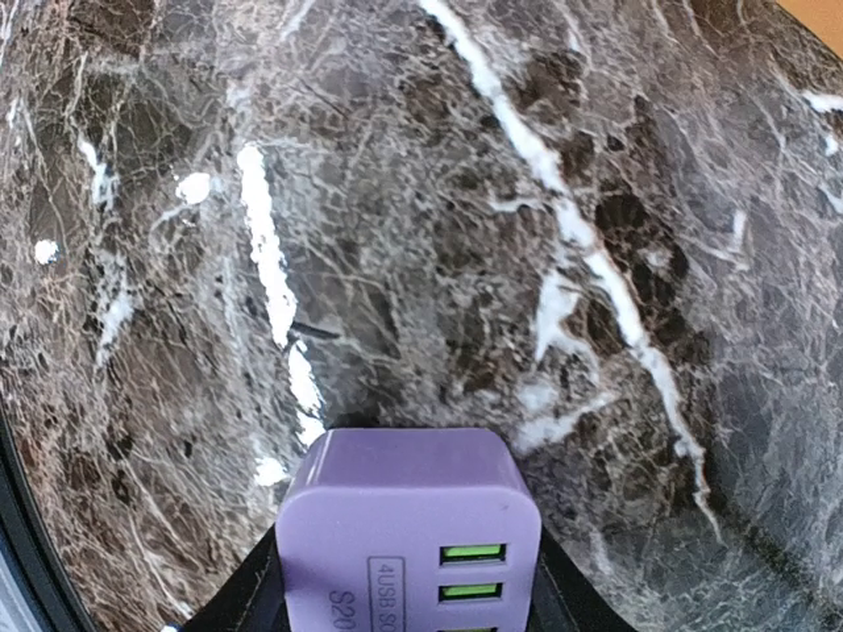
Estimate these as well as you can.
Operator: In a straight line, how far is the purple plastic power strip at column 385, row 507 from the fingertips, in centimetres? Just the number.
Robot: 2.8
